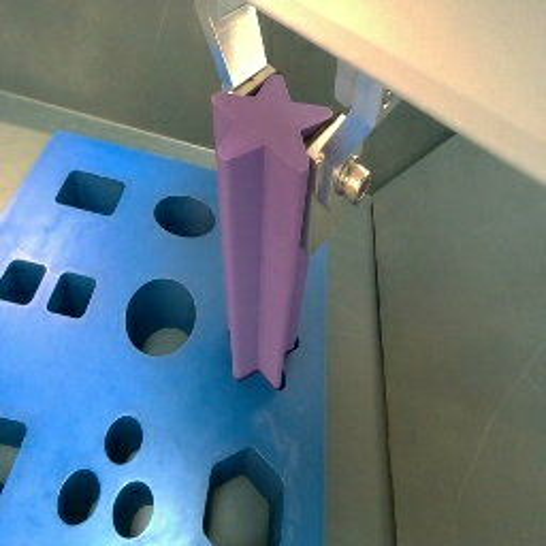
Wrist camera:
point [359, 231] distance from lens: 342 mm
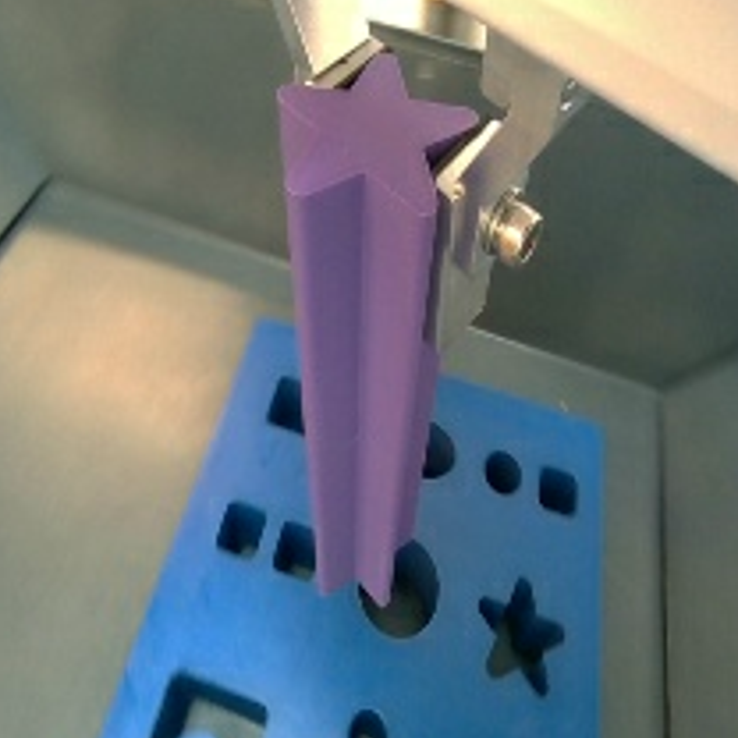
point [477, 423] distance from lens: 342 mm
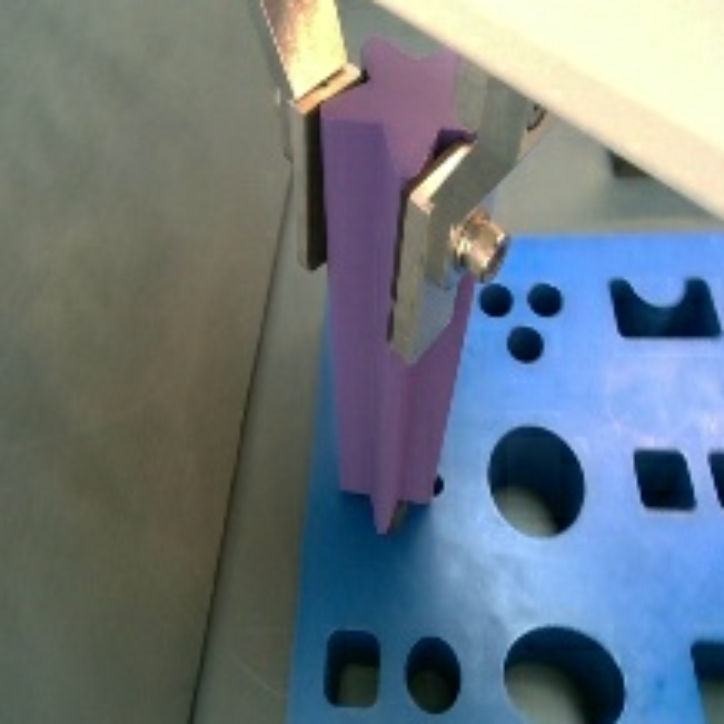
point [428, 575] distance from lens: 228 mm
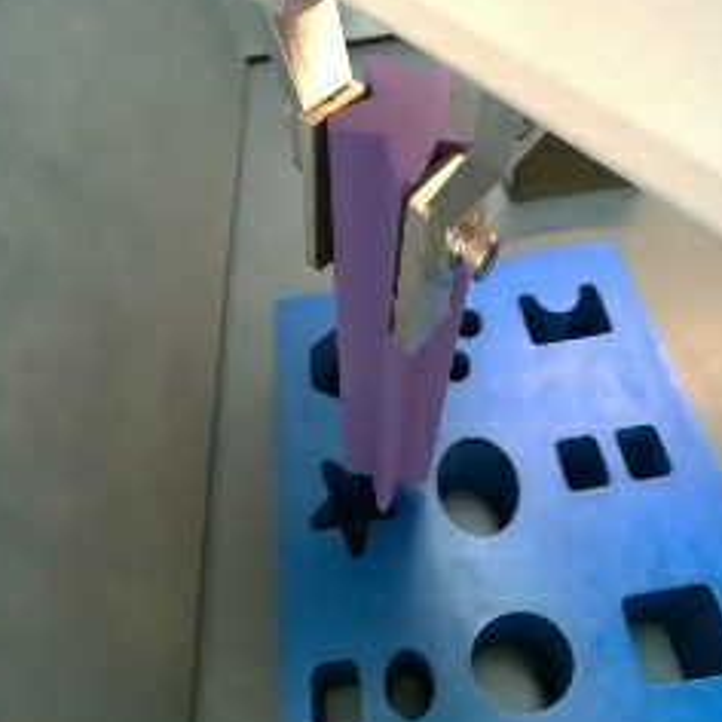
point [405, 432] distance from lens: 198 mm
